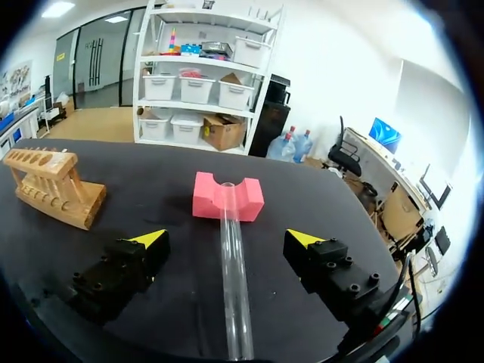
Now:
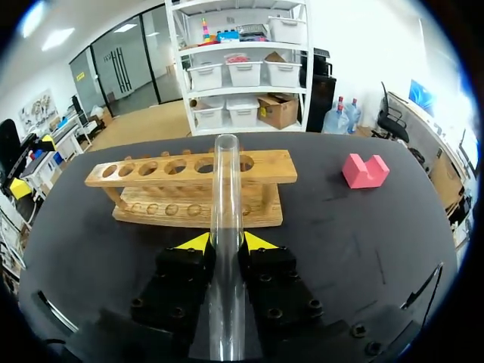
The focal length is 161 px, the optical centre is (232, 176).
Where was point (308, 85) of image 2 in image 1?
[258, 110]
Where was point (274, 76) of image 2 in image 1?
[223, 96]
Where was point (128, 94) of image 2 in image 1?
[96, 89]
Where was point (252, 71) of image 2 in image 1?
[202, 88]
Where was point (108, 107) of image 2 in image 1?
[74, 97]
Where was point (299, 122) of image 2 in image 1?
[243, 146]
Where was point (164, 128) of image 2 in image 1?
[115, 132]
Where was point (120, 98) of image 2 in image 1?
[88, 91]
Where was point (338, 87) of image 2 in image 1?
[290, 117]
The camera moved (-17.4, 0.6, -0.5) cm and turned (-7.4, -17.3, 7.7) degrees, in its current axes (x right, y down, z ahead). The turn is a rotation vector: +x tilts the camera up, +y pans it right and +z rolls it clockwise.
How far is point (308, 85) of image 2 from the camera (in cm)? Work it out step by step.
In image 1: (258, 110)
Lens distortion: too large to triangulate
Depth by eye ≈ 114.7 cm
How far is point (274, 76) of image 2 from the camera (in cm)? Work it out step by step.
In image 1: (223, 96)
Lens distortion: too large to triangulate
Depth by eye ≈ 111.5 cm
